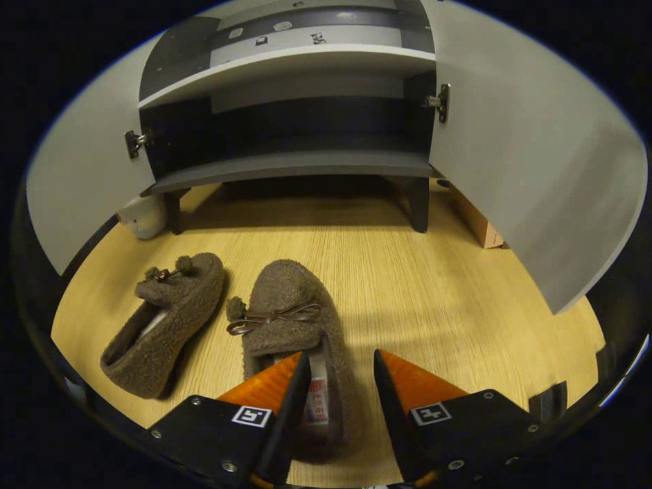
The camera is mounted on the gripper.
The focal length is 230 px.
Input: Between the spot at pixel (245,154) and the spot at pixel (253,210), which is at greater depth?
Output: The spot at pixel (253,210)
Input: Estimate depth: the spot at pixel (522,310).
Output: Approx. 8.6 inches
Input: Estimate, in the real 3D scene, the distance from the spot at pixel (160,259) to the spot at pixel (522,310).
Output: Approx. 24.8 inches
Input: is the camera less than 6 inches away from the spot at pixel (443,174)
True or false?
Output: False
